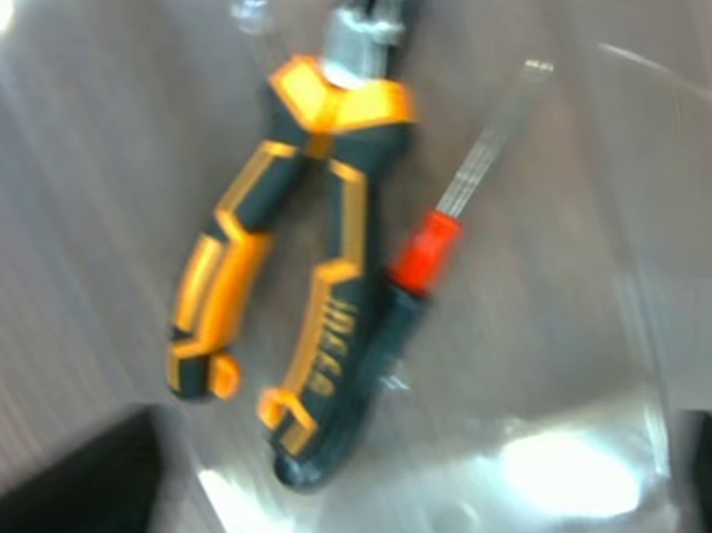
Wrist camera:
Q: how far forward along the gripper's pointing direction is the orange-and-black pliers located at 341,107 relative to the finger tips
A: 8.2 centimetres.
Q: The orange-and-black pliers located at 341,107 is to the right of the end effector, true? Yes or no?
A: No.
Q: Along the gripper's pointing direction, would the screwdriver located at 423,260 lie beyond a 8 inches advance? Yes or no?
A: No.
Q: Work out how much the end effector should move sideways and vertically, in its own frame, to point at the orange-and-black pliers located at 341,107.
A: Left 2.3 centimetres, up 3.1 centimetres.
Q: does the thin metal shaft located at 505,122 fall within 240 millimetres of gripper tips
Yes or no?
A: Yes.
